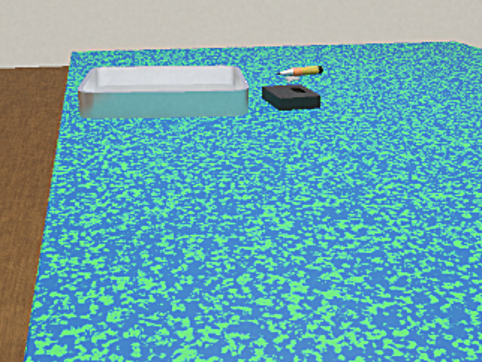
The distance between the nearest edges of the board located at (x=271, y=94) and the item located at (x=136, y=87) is 1.1 inches.
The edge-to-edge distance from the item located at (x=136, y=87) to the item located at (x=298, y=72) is 4.1 inches.
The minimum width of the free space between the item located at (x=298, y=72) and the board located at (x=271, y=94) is 5.2 inches.
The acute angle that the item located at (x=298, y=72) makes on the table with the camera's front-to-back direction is 64°.
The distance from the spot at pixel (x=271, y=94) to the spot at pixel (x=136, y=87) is 8.4 inches.
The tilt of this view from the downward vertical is 69°.
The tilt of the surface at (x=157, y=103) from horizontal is 90°.
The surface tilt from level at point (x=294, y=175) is 0°.
